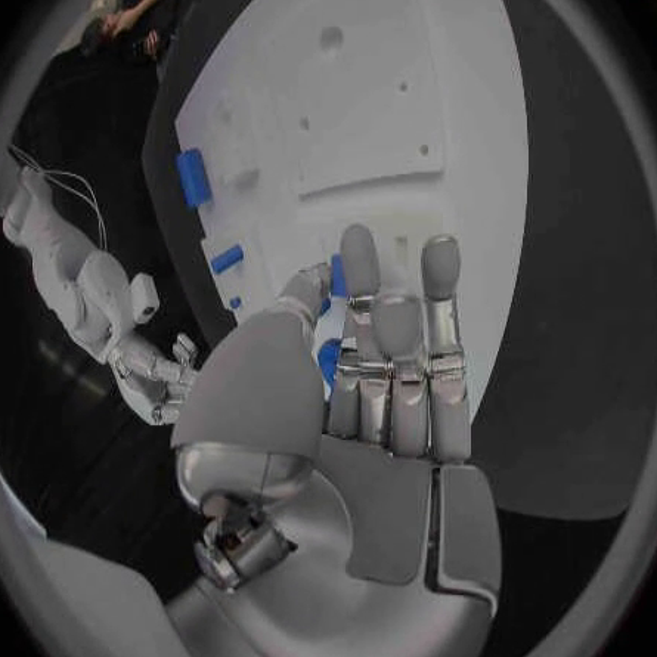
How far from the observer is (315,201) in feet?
0.505

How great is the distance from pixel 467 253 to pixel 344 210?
0.091 m

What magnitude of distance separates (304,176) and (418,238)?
95mm

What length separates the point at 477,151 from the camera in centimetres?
8.1

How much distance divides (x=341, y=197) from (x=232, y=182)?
0.442 feet

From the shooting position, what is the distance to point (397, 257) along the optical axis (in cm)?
13.8

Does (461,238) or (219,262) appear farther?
(219,262)

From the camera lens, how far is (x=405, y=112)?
8.8 cm

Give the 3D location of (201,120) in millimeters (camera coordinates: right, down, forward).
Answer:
(-155, -204, 168)

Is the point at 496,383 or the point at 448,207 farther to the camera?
the point at 496,383

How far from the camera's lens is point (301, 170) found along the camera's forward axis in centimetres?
14.3

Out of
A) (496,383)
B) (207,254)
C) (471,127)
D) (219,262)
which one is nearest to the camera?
(471,127)

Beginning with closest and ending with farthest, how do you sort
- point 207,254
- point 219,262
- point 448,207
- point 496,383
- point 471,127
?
point 471,127 < point 448,207 < point 496,383 < point 219,262 < point 207,254

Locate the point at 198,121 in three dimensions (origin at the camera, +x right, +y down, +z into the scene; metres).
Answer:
(-0.163, -0.208, 0.172)

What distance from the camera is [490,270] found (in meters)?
0.109

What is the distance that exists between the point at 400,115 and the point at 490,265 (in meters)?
0.094

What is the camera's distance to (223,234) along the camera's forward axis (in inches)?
9.54

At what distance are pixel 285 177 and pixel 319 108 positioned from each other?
0.058 metres

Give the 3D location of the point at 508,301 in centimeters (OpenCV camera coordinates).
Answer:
(12.6, -1.4, 11.0)

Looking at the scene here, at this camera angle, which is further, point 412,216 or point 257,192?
point 257,192

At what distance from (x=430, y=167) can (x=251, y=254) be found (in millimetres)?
201

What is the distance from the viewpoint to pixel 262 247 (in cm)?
21.4

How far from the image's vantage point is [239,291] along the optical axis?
0.282 m
